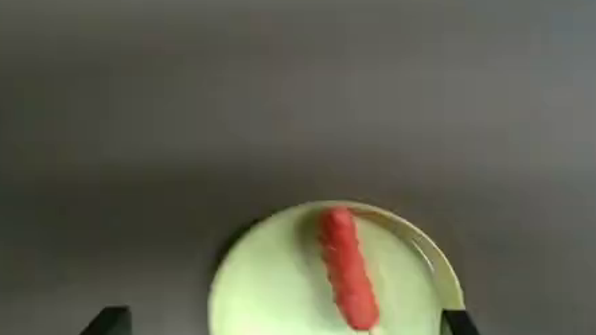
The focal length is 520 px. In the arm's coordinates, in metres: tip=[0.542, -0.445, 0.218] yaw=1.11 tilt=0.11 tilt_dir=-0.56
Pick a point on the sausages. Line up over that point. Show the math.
Sausages: pixel (349, 269)
Spot straight below the gripper: (314, 147)
Error right in the picture ~ 0.025 m
Error up in the picture ~ -0.079 m
Picture right, in the arm's axes = (cos(yaw), sin(yaw)) = (cos(1.11), sin(1.11)) = (0.445, 0.896)
Picture up, in the arm's axes = (-sin(yaw), cos(yaw)) = (-0.896, 0.445)
Move = error right * picture right + error up * picture up = 0.025 * (0.445, 0.896) + (-0.079) * (-0.896, 0.445) = (0.082, -0.013) m
New position = tip + move = (0.542, -0.445) + (0.082, -0.013) = (0.624, -0.458) m
Distance to move = sqrt(0.082**2 + (-0.013)**2) = 0.083 m
Already lined up (within 0.02 m)? 0.083 >= 0.02, so no
